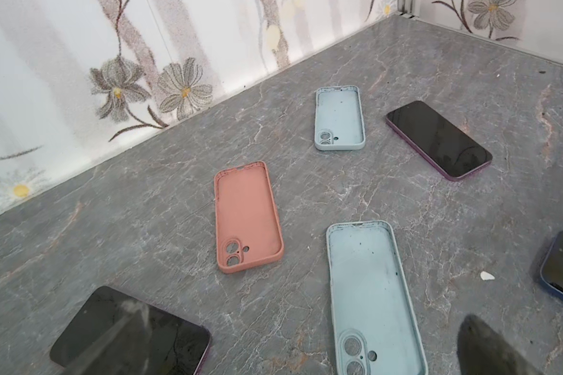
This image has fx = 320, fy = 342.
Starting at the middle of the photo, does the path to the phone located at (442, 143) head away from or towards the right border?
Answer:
towards
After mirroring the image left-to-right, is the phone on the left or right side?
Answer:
left
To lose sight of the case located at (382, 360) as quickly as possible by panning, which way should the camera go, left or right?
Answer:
left
